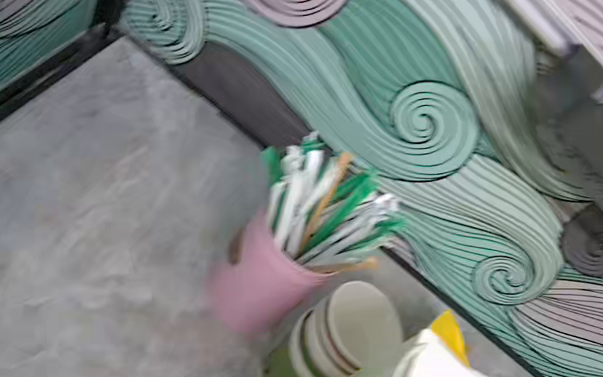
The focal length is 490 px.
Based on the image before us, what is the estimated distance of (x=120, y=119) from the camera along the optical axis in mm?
659

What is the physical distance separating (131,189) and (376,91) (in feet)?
1.145

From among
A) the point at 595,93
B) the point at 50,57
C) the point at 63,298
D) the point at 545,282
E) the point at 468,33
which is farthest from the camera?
the point at 545,282

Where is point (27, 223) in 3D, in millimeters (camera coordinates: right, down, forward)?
(-281, 37, 523)

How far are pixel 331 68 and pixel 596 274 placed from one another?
0.507m

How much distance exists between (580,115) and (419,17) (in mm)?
242

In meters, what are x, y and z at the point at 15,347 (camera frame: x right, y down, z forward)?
(-0.263, 0.140, 0.454)

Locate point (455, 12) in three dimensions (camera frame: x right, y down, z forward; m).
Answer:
(0.188, -0.195, 0.614)

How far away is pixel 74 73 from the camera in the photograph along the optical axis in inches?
25.98

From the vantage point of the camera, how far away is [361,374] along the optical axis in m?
0.419

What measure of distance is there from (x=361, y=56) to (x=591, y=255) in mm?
449

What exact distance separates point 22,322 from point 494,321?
2.419 ft

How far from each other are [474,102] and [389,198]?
0.242 metres

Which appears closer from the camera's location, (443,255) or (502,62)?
(502,62)

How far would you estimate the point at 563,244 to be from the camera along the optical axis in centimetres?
73.0

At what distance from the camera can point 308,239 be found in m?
0.535

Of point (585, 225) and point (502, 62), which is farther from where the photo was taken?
point (585, 225)

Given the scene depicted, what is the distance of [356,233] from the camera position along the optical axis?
0.498 meters

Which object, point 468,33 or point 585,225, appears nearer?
point 468,33

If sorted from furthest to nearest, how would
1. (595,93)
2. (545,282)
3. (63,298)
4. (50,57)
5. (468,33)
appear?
(545,282) > (50,57) > (468,33) > (595,93) > (63,298)

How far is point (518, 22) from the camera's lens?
593 mm

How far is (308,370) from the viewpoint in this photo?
1.530 ft

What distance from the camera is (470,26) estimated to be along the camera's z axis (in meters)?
0.615
